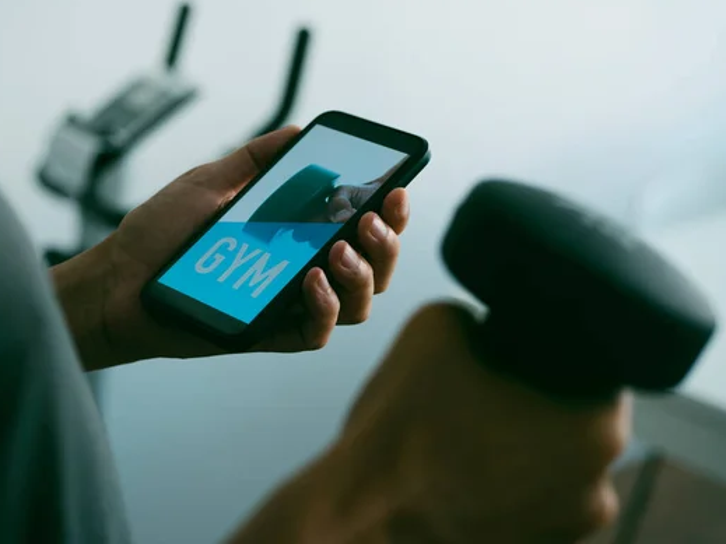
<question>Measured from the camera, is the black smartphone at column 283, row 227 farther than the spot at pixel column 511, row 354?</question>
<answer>No.</answer>
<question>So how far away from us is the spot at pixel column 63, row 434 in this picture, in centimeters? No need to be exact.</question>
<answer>The depth is 43 cm.</answer>
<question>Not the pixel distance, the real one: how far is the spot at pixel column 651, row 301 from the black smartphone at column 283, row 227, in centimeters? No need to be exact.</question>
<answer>Roughly 19 cm.</answer>
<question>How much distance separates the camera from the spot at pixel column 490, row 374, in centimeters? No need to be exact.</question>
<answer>Somewhere near 70 cm.</answer>
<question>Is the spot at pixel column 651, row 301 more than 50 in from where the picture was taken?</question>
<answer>No.</answer>
